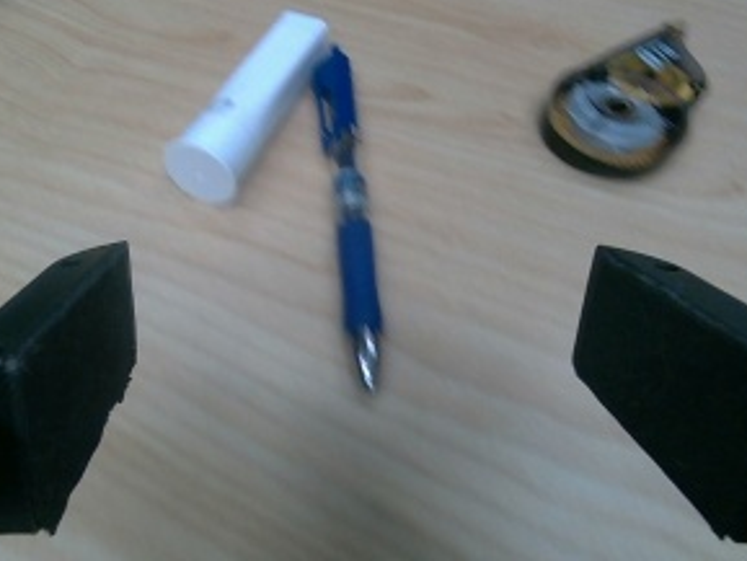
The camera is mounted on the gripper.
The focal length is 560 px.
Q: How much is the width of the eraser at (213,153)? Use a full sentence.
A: The estimated width of the eraser at (213,153) is 2.4 cm.
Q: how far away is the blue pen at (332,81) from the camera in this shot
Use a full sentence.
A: Along the camera's viewing axis, the blue pen at (332,81) is 21.7 cm out.
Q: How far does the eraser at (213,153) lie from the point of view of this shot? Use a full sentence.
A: The picture puts the eraser at (213,153) at a depth of 17.9 cm.
